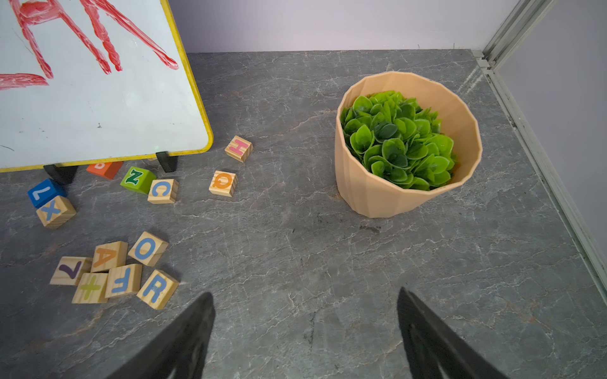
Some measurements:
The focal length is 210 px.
camera-to-leafy plant pot at pixel (370, 194) distance	20.7 centimeters.
the block at pixel (108, 256) camera distance	25.8 centimeters.
sideways move to the leafy plant pot at pixel (370, 194)	6.3 centimeters right.
sideways alignment to the block at pixel (108, 256)	24.0 centimeters left.
